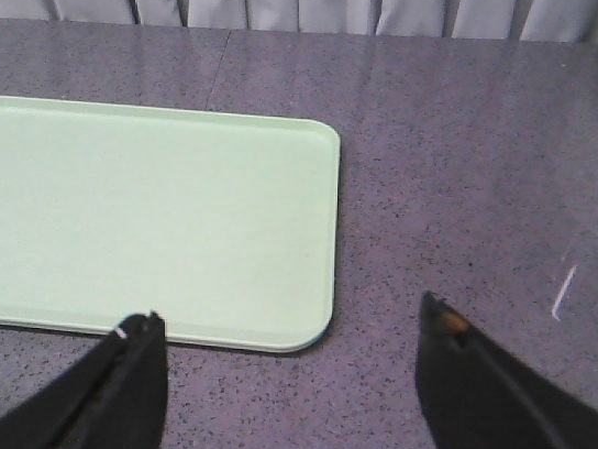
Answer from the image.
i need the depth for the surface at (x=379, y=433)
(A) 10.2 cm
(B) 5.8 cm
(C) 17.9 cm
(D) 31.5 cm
(D) 31.5 cm
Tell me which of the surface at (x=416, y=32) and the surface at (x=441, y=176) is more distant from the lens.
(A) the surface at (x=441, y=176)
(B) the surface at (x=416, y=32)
(B) the surface at (x=416, y=32)
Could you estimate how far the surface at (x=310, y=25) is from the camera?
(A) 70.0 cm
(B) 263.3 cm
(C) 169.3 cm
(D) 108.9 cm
(A) 70.0 cm
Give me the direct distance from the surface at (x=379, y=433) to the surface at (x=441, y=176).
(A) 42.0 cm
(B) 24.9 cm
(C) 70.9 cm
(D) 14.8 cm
(B) 24.9 cm
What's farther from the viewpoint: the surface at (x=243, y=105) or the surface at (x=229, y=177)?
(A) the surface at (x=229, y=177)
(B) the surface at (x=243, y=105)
(B) the surface at (x=243, y=105)
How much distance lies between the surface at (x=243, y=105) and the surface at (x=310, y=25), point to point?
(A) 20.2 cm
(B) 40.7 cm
(A) 20.2 cm
